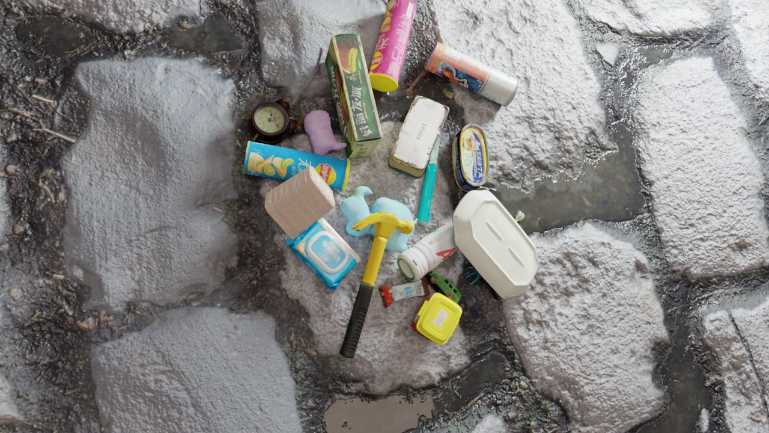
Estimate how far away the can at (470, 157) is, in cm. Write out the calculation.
Opposite edges: (468, 124), (472, 190)
True size ≈ 14.9 cm
Size in the image = √((472 - 468)² + (190 - 124)²) = 66 px
Focal length ≈ 550 px
Distance from the camera = focal length × true size / size in the image = 550 × 14.9 / 66 = 124.2 cm
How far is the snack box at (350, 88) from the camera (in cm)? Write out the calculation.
Opposite edges: (337, 34), (366, 157)
True size ≈ 26.8 cm
Size in the image = √((366 - 337)² + (157 - 34)²) = 126 px
Distance from the camera = focal length × true size / size in the image = 550 × 26.8 / 126 = 117.0 cm
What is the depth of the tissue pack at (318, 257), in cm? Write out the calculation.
Opposite edges: (289, 238), (337, 288)
True size ≈ 14.0 cm
Size in the image = √((337 - 289)² + (288 - 238)²) = 69 px
Distance from the camera = focal length × true size / size in the image = 550 × 14.0 / 69 = 111.6 cm
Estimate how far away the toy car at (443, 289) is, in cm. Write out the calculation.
Opposite edges: (425, 275), (461, 296)
True size ≈ 8.7 cm
Size in the image = √((461 - 425)² + (296 - 275)²) = 42 px
Distance from the camera = focal length × true size / size in the image = 550 × 8.7 / 42 = 113.9 cm
